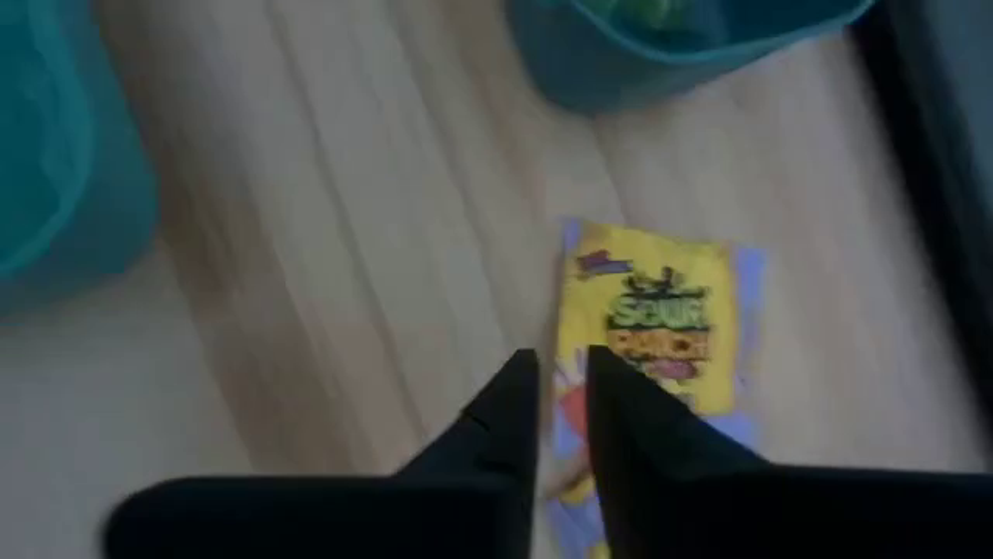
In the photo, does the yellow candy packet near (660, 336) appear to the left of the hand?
No.
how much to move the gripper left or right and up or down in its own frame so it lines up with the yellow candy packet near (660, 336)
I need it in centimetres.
4.6cm right, 2.5cm down.
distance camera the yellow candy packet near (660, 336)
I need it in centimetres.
Approximately 18.0cm.
